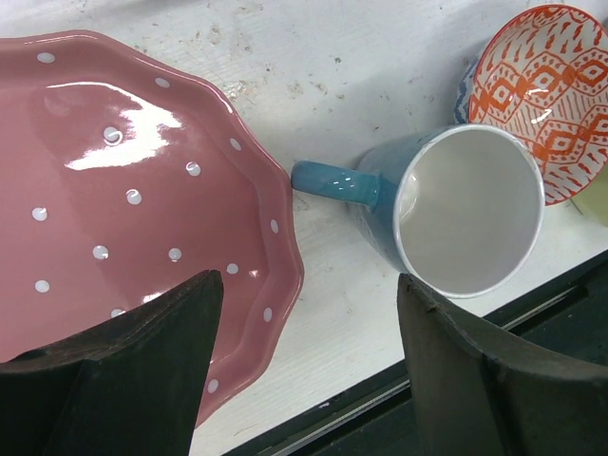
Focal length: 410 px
If the mug at (444, 189) were pushed to the left in the image, would it end up nearer the photo's centre? Return JSON.
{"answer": "yes"}
Which vertical edge of the frame is the closest one to the mug at (444, 189), right or left? Return JSON.
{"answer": "right"}
